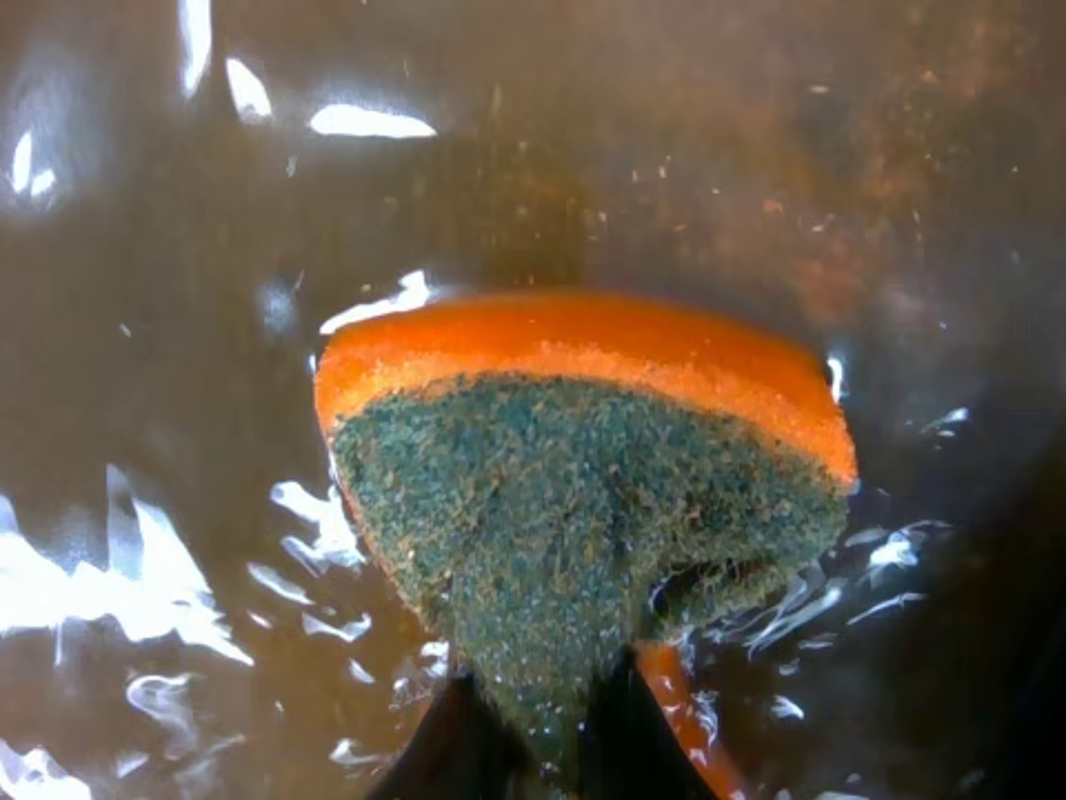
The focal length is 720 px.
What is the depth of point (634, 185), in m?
0.08
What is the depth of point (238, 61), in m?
0.08
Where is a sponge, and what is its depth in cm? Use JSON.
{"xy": [589, 441], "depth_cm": 7.3}
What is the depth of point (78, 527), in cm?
9.2
